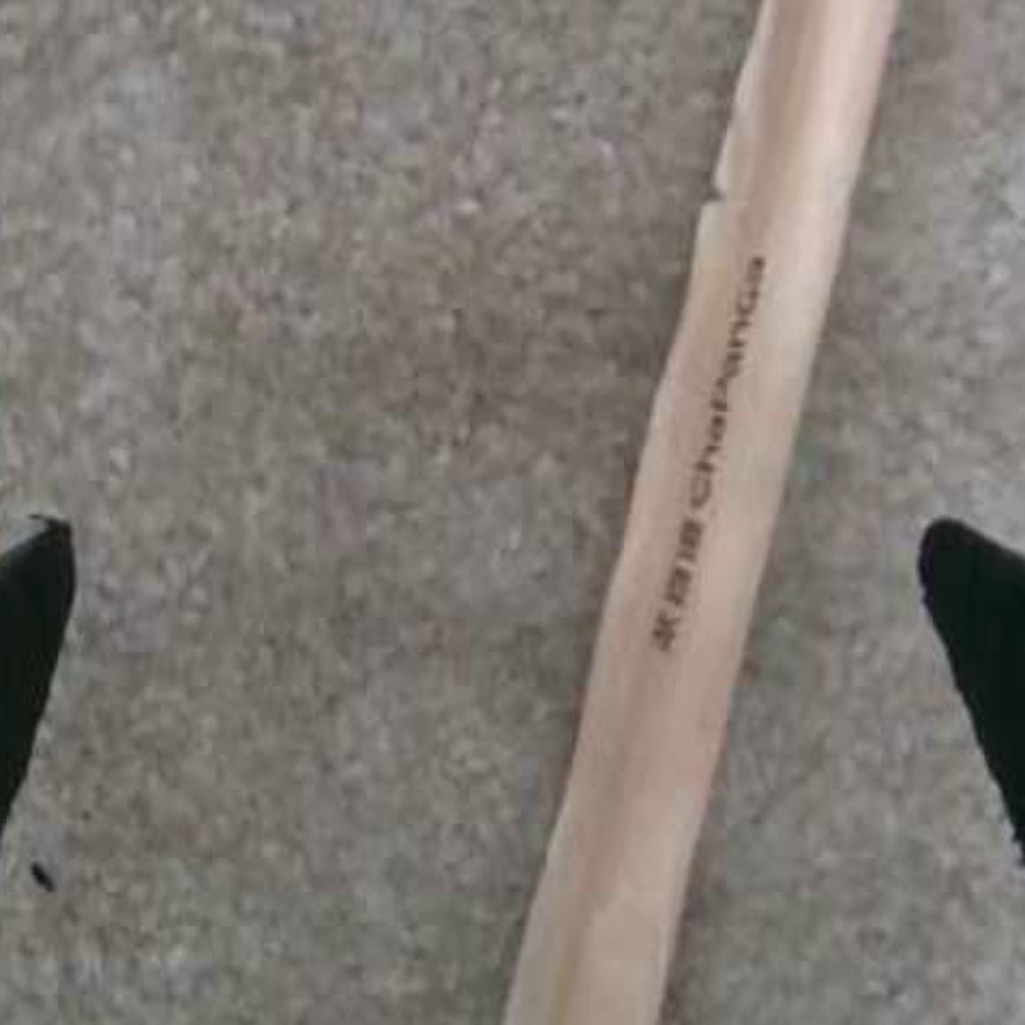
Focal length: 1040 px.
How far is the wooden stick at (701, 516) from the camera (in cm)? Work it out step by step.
Actual size ≈ 1.8 cm
Endpoints: (632, 500), (773, 534)
Size in the image = sqrt((773 - 632)^2 + (534 - 500)^2) = 145 px
Depth = focal length * actual size / size in the image = 1040 * 1.8 / 145 = 12.9 cm
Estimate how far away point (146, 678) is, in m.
0.141
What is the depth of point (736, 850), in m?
0.142
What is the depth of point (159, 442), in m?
0.138
